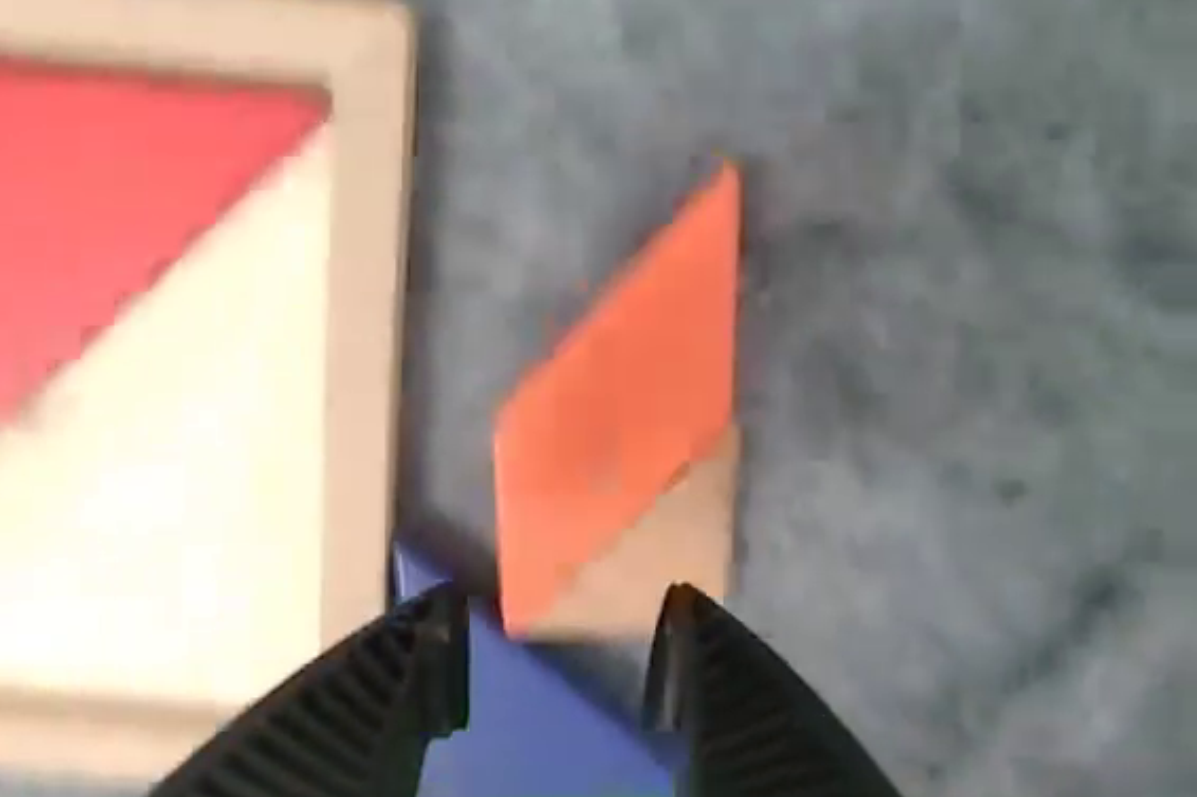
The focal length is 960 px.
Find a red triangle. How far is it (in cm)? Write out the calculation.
Position in the image: (20, 197)
Edge pixels: (56, 367), (85, 72)
Size in the image = sqrt((85 - 56)^2 + (367 - 72)^2) = 296 px
Real size: about 4.1 cm
Depth = focal length * real size / size in the image = 960 * 4.1 / 296 = 13.3 cm
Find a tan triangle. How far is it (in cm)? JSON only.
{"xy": [677, 540], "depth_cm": 14.8}
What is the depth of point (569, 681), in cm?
16.1
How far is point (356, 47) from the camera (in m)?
0.123
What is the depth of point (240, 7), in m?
0.122
